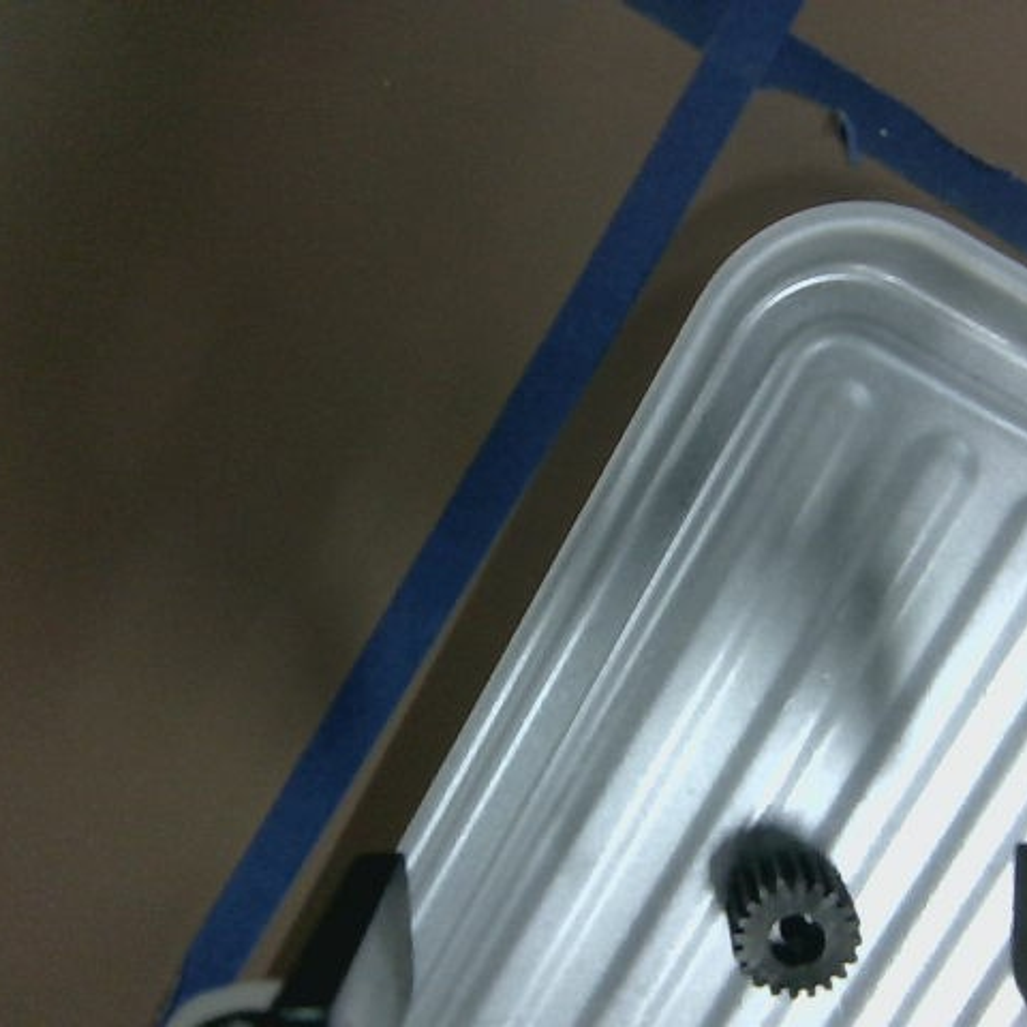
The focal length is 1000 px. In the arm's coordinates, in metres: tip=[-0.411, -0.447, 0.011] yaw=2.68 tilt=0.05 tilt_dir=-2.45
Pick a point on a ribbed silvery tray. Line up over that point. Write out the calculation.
Ribbed silvery tray: pixel (929, 583)
Spot straight below the gripper: (698, 841)
Gap right in the image ~ 0.040 m
Gap up in the image ~ 0.045 m
Image right, in the arm's axes = (cos(yaw), sin(yaw)) = (cos(2.68), sin(2.68)) = (-0.895, 0.445)
Image up, in the arm's axes = (-sin(yaw), cos(yaw)) = (-0.445, -0.895)
Move = gap right * image right + gap up * image up = 0.040 * (-0.895, 0.445) + 0.045 * (-0.445, -0.895) = (-0.056, -0.022) m
New position = tip + move = (-0.411, -0.447) + (-0.056, -0.022) = (-0.467, -0.469) m
Distance to move = sqrt((-0.056)**2 + (-0.022)**2) = 0.060 m
Lined up before moving (within 0.02 m)? 0.060 >= 0.02, so no
